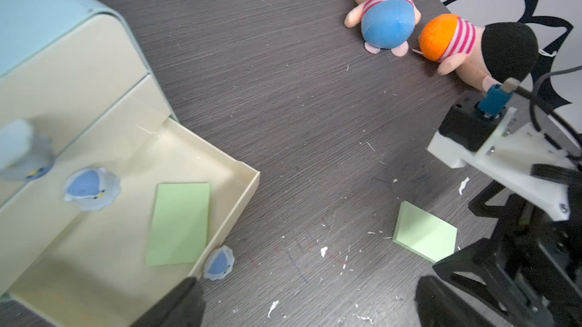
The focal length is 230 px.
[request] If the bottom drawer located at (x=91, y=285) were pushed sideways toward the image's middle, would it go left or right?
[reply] Right.
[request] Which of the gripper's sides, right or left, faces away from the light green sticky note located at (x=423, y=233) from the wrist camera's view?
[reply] Left.
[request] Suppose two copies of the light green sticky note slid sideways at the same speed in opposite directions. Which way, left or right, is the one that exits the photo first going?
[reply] Right.
